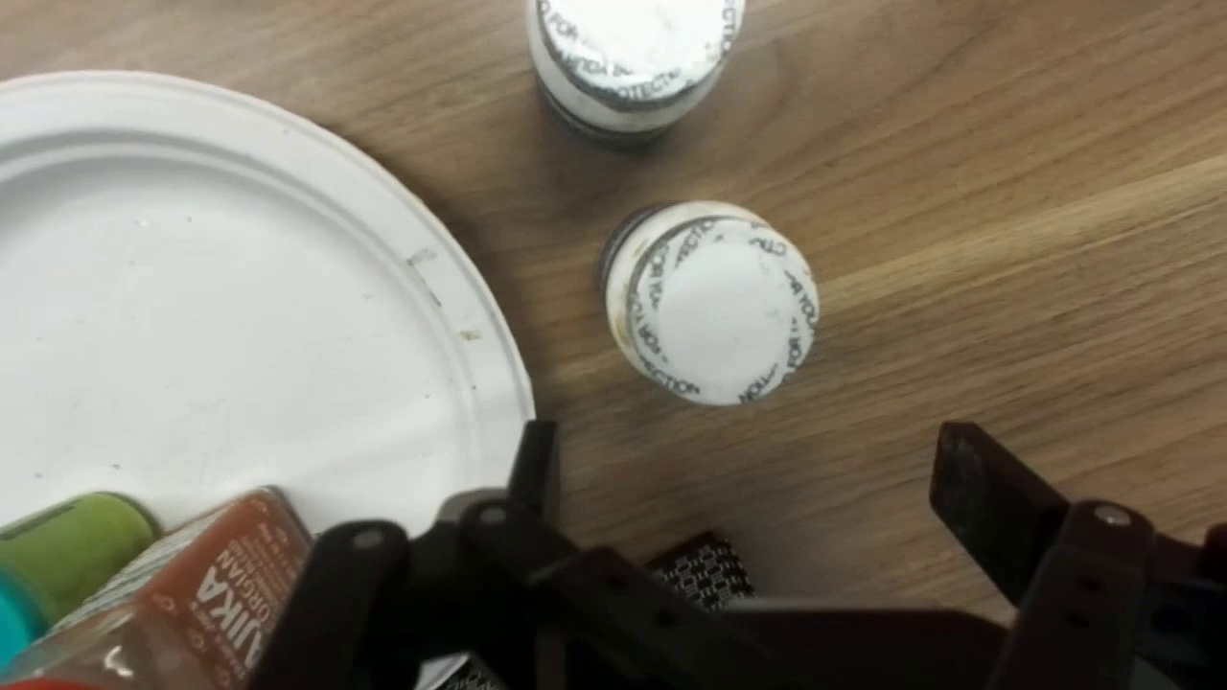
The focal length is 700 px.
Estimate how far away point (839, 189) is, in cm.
22.5
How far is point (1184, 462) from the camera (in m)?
0.255
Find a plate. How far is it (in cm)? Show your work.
Pixel: (239, 316)
Endpoints: (265, 484), (268, 102)
Apparent size = sqrt((268 - 265)^2 + (484 - 102)^2) = 382 px
Physical size ≈ 12.1 cm
Distance from the camera = focal length * physical size / apparent size = 700 * 12.1 / 382 = 22.2 cm
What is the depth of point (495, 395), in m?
0.212
